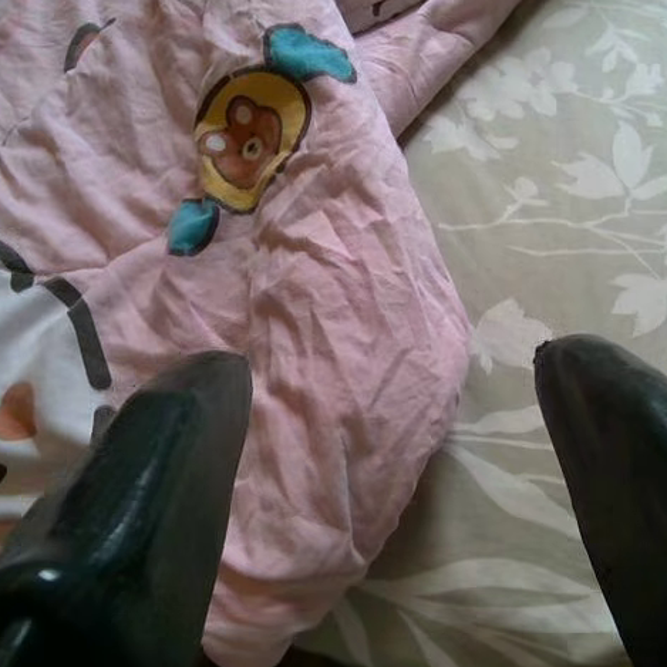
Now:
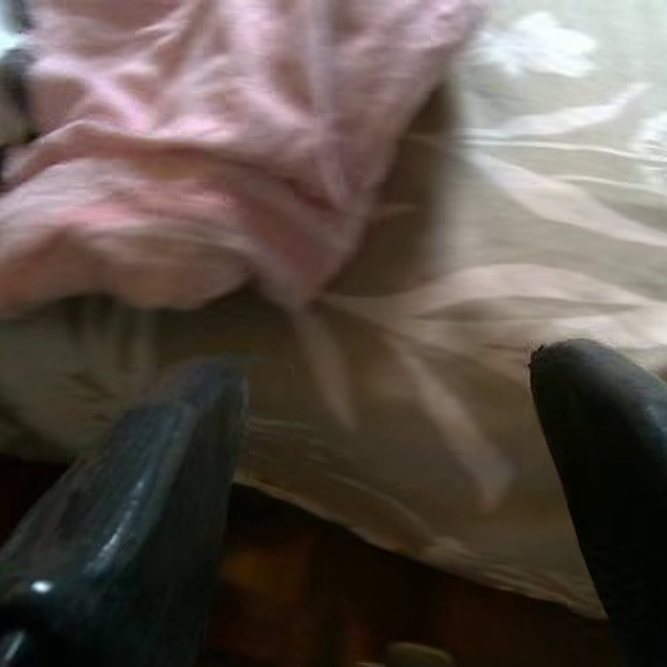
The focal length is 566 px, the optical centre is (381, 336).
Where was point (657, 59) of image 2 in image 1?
hidden
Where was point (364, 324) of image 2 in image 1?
[379, 602]
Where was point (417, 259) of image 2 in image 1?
[418, 552]
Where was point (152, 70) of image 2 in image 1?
hidden
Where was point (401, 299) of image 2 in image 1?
[407, 583]
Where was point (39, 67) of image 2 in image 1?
hidden
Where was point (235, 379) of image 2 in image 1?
on the gripper
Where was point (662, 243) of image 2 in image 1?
hidden
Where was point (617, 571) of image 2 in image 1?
on the gripper
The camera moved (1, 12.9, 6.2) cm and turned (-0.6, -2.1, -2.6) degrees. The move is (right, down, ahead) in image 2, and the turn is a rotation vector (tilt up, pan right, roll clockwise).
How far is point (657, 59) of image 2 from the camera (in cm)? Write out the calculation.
Match in image 1: hidden, so can't triangulate
Depth ≈ 22.6 cm
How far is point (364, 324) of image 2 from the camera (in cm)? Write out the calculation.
Match in image 1: (379, 602)
Lens distortion: small
Without the rotation = (379, 602) rotated by (0.6, 2.1, 2.6) degrees = (388, 595)
Shift in y = 595 - 324 = 271 px
Pixels from centre = 595 - 336 = 259 px
Depth = (focal length · move down - pixels from centre · move ahead) / shift = (566 · 12.9 - 259 · 6.2) / 271 = (7301.4 - 1605.8) / 271 = 5695.6 / 271 = 21.0 cm
